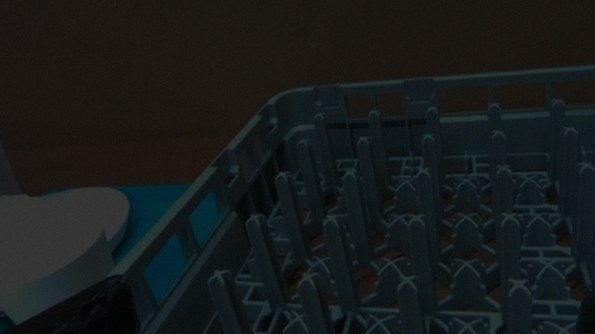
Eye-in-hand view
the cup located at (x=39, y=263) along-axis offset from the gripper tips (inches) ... 6.4
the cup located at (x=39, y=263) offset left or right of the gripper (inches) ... left: 8.2
